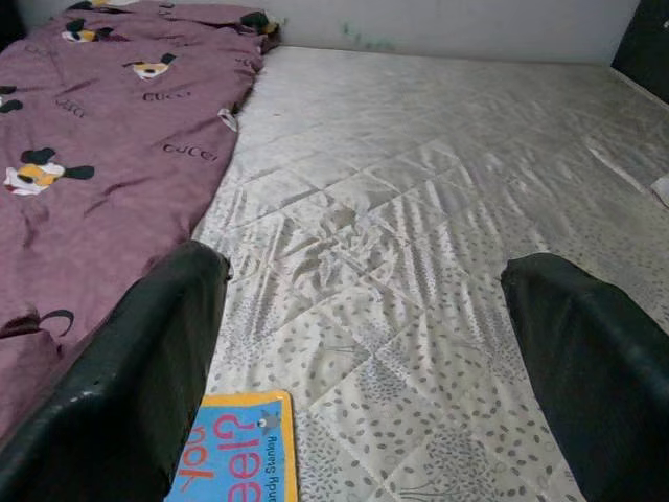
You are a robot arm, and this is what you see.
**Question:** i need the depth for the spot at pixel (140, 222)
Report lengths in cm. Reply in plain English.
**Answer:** The spot at pixel (140, 222) has a depth from the camera of 58.0 cm.

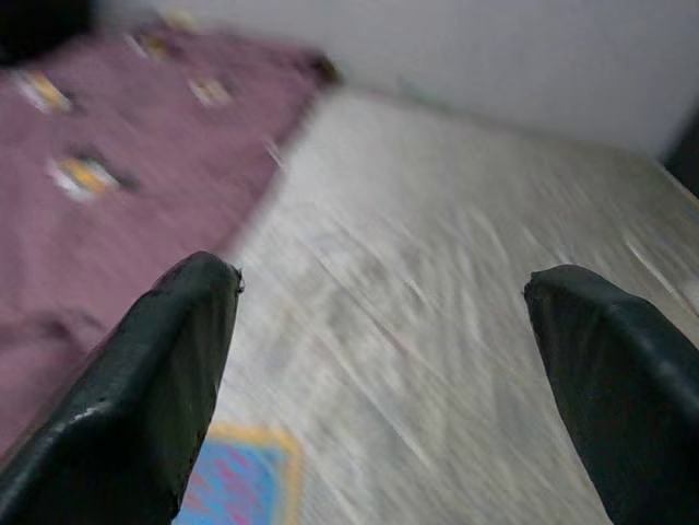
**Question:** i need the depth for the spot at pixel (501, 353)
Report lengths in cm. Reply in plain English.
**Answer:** The spot at pixel (501, 353) has a depth from the camera of 60.3 cm.

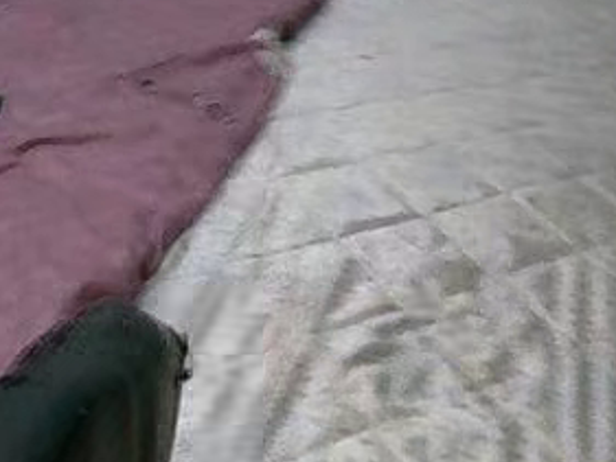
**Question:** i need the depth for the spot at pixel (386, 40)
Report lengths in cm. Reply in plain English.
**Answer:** The spot at pixel (386, 40) has a depth from the camera of 104.9 cm.

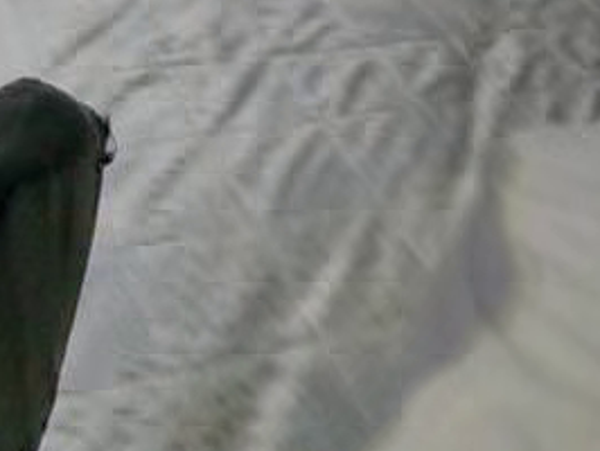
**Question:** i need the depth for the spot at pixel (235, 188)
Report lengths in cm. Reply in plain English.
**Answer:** The spot at pixel (235, 188) has a depth from the camera of 65.7 cm.

